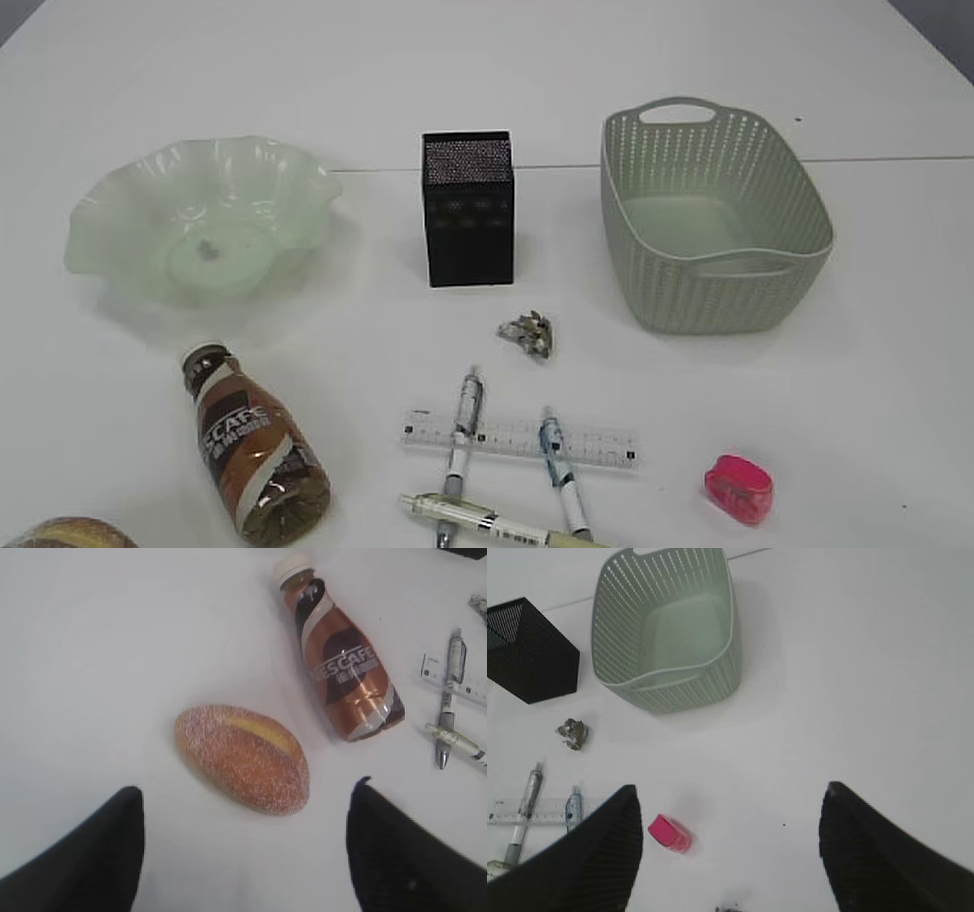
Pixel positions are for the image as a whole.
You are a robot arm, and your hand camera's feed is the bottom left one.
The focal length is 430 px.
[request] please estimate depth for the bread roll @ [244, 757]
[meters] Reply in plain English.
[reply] Seen from the camera, the bread roll @ [244, 757] lies at a depth of 0.281m.
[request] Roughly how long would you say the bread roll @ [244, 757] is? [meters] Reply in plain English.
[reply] The overall length of the bread roll @ [244, 757] works out to 0.106m.
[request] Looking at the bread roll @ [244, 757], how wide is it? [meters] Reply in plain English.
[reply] The bread roll @ [244, 757] has a width of 0.061m.
